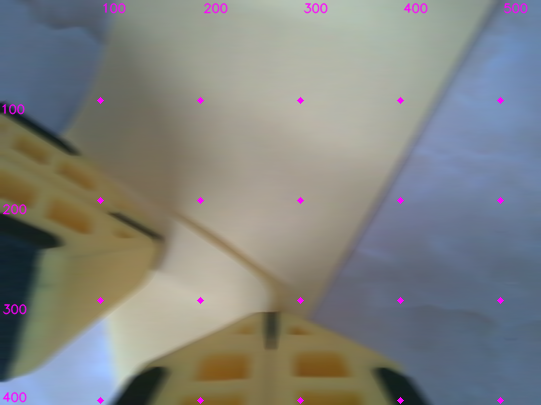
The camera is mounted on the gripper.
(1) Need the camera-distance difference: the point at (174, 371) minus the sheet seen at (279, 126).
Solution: around -31 mm
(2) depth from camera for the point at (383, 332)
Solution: around 88 mm
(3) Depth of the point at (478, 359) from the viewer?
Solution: around 82 mm
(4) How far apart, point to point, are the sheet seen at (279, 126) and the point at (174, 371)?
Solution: around 66 mm
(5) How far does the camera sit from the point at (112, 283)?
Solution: around 82 mm
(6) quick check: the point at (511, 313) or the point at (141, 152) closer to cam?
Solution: the point at (511, 313)
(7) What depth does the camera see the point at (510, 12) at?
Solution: around 78 mm
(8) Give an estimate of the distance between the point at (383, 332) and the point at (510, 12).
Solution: around 85 mm
